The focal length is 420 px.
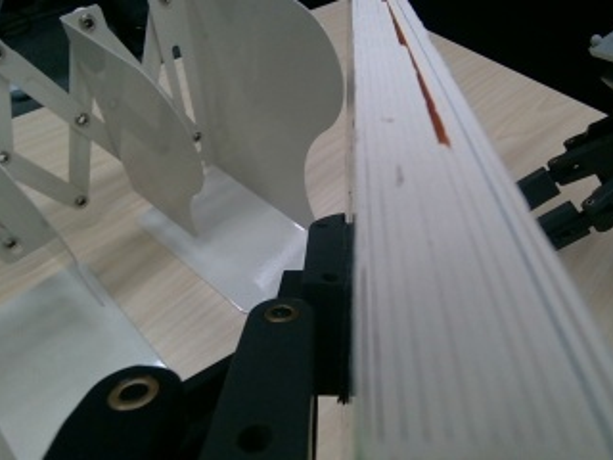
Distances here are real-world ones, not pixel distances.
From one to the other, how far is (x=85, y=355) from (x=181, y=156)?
143 millimetres

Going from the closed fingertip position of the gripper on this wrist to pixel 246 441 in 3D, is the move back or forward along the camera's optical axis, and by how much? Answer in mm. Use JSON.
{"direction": "back", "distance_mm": 54}

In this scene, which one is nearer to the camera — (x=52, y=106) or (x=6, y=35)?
(x=52, y=106)

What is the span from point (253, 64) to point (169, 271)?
6.23 inches

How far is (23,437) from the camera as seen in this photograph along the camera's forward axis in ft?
0.797

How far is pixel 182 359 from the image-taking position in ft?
0.893

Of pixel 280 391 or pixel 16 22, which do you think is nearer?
pixel 280 391

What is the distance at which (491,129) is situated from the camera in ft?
1.413

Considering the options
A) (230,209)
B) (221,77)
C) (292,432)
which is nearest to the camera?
(292,432)

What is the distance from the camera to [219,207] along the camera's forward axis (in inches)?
13.94

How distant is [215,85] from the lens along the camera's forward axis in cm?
31.2

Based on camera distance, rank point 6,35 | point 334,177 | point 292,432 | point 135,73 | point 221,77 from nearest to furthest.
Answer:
point 292,432 → point 135,73 → point 221,77 → point 334,177 → point 6,35

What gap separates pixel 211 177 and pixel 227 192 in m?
0.025

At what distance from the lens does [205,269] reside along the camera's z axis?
31.5 cm

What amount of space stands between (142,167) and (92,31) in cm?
8.4

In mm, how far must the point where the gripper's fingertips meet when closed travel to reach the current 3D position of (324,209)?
244

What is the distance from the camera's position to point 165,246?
32.9cm

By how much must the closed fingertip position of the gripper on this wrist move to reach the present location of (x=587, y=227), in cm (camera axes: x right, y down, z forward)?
(14.5, -0.9, 11.7)

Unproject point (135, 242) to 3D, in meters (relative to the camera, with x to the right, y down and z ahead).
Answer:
(-0.131, 0.010, 0.331)

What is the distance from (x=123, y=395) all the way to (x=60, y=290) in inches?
10.76

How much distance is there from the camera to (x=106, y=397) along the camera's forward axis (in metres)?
0.068

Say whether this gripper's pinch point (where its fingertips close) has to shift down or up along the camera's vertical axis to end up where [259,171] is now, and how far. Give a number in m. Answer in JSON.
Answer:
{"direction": "up", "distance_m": 0.054}

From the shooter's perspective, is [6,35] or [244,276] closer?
[244,276]

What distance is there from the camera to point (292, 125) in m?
0.277

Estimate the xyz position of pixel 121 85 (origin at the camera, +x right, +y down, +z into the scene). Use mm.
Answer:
(-99, -78, 232)

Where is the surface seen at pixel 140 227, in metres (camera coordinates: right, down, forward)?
(-0.130, -0.002, 0.341)

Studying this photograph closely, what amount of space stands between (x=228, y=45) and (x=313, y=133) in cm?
8.1
